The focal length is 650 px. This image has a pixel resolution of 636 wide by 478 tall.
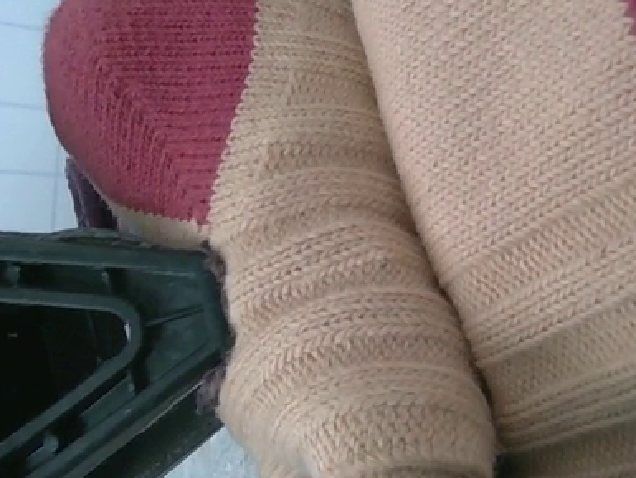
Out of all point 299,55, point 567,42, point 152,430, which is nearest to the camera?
point 567,42

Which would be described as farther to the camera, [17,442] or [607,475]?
[17,442]

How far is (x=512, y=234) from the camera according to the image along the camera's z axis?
76 millimetres

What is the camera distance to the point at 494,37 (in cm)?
7.7

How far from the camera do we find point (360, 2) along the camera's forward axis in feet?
0.31

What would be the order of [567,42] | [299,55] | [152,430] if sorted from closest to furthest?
[567,42] → [299,55] → [152,430]

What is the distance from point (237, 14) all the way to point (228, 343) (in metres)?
0.05

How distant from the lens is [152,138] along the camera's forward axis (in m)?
0.10

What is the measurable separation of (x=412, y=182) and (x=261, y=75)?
2.6 centimetres

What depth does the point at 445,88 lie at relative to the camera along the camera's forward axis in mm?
84

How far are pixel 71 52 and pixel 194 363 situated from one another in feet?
0.16

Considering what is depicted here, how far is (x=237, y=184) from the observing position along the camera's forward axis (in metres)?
0.09

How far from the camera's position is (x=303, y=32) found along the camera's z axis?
9.8cm

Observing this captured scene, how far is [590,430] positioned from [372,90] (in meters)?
0.06

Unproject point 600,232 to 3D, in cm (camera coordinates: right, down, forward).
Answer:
(3.1, -0.1, 6.7)

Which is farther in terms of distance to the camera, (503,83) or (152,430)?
(152,430)

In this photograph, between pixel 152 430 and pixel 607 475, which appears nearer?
pixel 607 475

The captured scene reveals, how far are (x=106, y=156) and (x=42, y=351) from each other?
73mm

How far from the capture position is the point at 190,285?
9.4 centimetres

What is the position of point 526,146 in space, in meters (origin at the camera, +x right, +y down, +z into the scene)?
(0.025, -0.011, 0.074)

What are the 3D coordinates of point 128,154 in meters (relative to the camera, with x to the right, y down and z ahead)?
(-0.027, -0.012, 0.098)

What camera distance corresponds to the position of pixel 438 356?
0.08 metres

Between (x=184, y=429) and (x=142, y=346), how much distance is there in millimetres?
56
